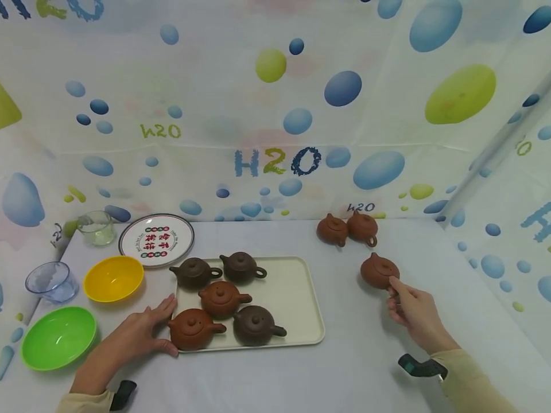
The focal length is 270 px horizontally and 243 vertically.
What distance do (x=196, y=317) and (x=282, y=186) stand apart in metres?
0.379

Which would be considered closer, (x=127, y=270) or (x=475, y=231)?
(x=127, y=270)

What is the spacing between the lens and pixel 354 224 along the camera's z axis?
73.6 centimetres

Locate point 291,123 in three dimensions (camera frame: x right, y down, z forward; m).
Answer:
(0.032, -0.184, 0.555)

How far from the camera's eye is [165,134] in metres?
0.538

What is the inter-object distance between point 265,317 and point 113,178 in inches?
18.24

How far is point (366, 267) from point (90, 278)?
589mm

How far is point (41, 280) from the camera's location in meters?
0.525

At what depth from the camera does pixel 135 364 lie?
45.8cm

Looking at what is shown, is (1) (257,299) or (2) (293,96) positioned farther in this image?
(1) (257,299)

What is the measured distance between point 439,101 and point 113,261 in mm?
756

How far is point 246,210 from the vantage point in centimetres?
73.9

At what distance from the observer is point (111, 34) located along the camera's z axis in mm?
376

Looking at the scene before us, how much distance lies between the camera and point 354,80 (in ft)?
1.683

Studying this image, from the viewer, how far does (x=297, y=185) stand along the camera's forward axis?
69.0cm

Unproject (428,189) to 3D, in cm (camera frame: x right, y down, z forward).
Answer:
(38.6, -4.8, 73.4)

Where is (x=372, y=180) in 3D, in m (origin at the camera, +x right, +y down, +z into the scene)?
(0.242, -0.073, 0.715)

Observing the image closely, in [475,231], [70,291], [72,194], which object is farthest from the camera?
[475,231]

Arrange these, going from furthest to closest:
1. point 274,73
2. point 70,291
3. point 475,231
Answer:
point 475,231
point 70,291
point 274,73

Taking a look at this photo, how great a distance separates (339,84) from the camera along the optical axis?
51.3 centimetres

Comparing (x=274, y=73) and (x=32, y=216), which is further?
(x=32, y=216)

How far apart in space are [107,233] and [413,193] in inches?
30.69

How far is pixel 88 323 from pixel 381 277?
58.2cm
